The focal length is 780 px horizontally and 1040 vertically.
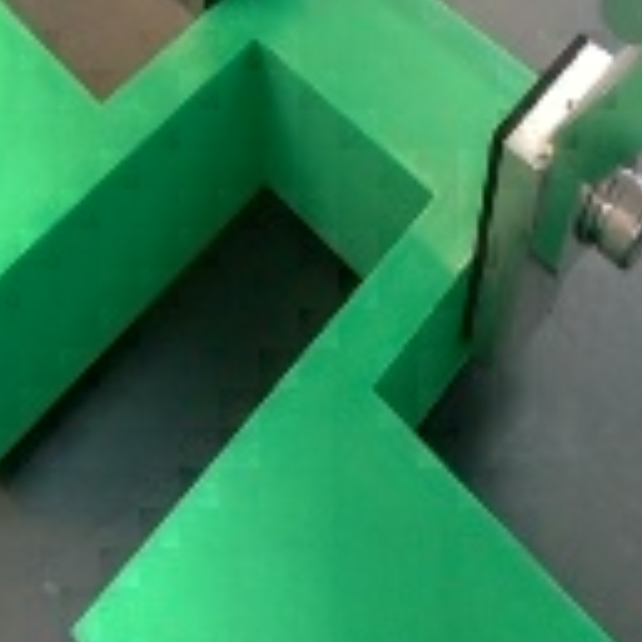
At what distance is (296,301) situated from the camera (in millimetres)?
159

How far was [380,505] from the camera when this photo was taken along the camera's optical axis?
10.9cm

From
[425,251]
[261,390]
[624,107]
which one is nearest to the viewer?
[624,107]

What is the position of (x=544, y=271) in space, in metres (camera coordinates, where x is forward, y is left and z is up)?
(0.127, -0.037, 0.006)

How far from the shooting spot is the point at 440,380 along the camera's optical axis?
0.14 metres

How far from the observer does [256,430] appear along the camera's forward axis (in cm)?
11.4

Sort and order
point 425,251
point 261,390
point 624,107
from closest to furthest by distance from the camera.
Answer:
point 624,107, point 425,251, point 261,390

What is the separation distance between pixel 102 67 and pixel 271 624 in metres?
0.12

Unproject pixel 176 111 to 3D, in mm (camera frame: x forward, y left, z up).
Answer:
(144, 26, 29)

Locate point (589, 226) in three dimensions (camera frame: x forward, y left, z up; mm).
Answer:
(117, -40, 11)

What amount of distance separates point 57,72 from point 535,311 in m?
0.09

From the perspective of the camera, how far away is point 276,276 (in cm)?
16.2

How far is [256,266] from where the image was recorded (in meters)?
0.16

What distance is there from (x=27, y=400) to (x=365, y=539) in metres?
0.07

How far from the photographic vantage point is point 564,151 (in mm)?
110

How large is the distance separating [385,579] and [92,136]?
0.263ft

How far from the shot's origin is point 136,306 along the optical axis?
0.521 ft

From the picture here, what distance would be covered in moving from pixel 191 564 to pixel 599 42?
0.465 feet

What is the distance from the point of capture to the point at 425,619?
0.334 ft

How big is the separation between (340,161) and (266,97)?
2.1 cm

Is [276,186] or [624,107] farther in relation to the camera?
[276,186]

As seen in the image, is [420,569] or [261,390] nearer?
[420,569]

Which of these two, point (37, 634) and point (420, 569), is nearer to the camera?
point (420, 569)
